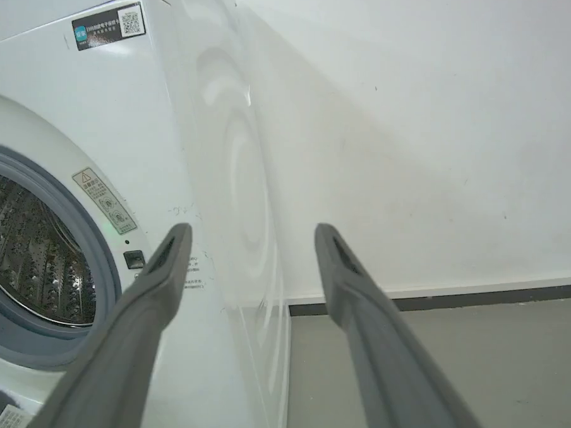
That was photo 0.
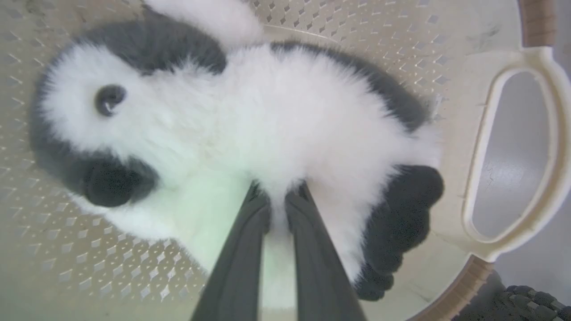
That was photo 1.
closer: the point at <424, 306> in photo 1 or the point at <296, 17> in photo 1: the point at <424, 306> in photo 1
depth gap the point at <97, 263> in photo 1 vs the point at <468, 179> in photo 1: 3 centimetres
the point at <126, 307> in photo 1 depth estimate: 14 centimetres
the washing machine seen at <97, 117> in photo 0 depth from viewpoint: 27 centimetres
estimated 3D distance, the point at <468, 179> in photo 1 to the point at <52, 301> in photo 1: 26 centimetres
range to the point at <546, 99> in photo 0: 73 centimetres
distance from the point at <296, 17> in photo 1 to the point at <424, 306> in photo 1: 23 centimetres
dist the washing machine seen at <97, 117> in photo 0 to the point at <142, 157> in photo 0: 6 centimetres
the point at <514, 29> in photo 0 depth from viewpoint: 69 centimetres
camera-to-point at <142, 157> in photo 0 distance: 28 centimetres
